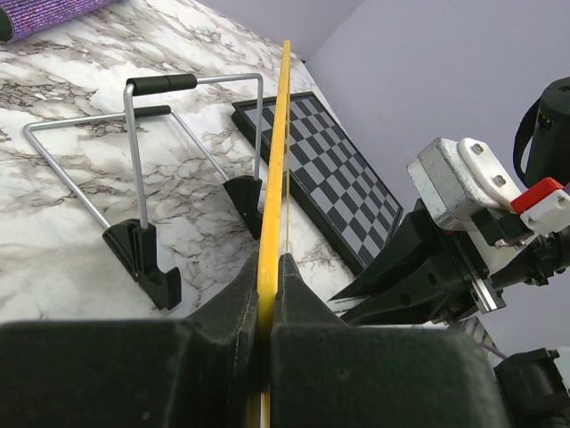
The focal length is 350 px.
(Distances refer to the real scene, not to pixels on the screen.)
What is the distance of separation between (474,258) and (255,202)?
219mm

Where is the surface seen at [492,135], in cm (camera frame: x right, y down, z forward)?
(40.7, -16.5, 68.4)

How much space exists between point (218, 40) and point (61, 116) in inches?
14.97

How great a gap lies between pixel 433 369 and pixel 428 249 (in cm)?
20.4

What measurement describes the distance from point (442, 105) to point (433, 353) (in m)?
0.81

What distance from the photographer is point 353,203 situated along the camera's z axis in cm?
56.6

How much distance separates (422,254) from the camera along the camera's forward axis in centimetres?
22.5

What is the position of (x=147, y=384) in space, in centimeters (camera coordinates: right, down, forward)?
(-1.3, 1.5, 3.2)

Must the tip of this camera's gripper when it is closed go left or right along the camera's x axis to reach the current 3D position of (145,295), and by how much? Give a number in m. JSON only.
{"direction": "left", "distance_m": 0.099}

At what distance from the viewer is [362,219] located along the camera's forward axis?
0.56 meters

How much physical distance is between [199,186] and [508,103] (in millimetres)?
628

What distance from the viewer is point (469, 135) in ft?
2.33

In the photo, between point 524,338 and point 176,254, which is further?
point 524,338

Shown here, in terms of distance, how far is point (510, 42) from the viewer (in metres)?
0.66

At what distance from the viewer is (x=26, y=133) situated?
0.846 feet

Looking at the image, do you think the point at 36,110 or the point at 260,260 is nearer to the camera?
the point at 260,260

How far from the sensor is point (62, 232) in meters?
0.24

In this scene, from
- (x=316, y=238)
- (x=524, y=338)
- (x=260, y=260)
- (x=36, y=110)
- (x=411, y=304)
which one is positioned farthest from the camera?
(x=524, y=338)

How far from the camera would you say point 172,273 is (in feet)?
0.79

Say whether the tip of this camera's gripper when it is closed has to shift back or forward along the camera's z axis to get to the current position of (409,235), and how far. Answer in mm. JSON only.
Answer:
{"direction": "forward", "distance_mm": 72}

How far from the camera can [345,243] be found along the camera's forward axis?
0.48 m

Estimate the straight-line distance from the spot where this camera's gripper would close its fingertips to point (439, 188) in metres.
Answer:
0.09

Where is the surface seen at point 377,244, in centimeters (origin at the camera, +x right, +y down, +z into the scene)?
(14.1, 4.2, 54.9)

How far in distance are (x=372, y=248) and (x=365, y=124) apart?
41.6 centimetres

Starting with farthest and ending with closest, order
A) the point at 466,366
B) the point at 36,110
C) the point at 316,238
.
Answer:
the point at 316,238 > the point at 36,110 > the point at 466,366

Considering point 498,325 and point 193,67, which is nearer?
point 193,67

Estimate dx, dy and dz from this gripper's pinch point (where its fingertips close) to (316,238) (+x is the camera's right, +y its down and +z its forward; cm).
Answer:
(4.6, 0.9, 32.4)
